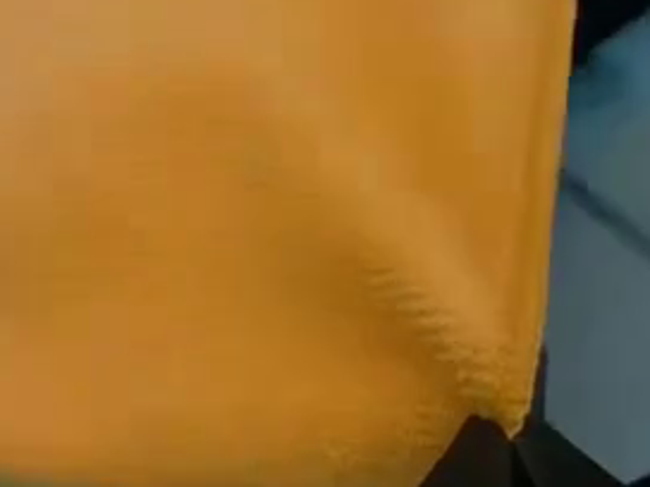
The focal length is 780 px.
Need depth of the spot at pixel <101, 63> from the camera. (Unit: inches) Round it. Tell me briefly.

The depth of the spot at pixel <101, 63> is 6 in.

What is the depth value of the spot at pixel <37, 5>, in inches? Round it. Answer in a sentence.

The distance from the camera to the spot at pixel <37, 5> is 6 in.

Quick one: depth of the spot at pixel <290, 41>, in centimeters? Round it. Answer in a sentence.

In this image, the depth of the spot at pixel <290, 41> is roughly 16 cm.

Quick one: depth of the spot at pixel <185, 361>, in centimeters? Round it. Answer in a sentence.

Seen from the camera, the spot at pixel <185, 361> lies at a depth of 14 cm.

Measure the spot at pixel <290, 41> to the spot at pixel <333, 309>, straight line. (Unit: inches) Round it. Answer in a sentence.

The spot at pixel <333, 309> lies at a distance from the spot at pixel <290, 41> of about 2 in.

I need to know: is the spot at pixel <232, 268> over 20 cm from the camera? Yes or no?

no

